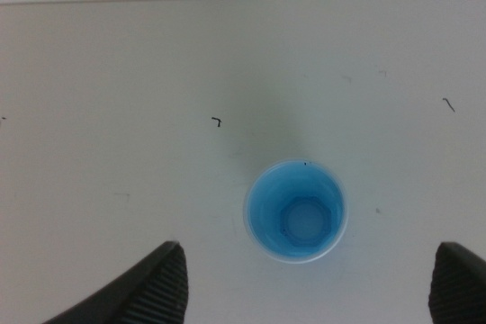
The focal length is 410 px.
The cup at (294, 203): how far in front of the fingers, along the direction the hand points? 221 millimetres
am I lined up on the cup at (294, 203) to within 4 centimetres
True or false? false
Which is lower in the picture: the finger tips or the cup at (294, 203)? the finger tips
